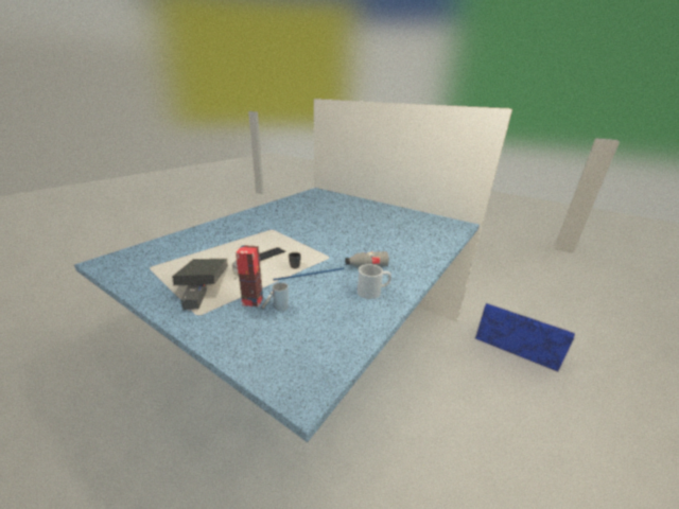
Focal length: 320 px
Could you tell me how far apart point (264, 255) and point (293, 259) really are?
~162 millimetres
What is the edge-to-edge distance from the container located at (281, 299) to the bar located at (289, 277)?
~133 millimetres
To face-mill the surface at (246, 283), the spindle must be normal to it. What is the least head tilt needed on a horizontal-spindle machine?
~0 degrees
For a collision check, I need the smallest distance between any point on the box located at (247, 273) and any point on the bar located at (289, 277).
~98 millimetres
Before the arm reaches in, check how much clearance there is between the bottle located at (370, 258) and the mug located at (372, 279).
~101 millimetres
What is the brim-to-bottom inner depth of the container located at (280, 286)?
~72 millimetres
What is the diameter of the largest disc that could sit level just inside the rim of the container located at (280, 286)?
~43 millimetres
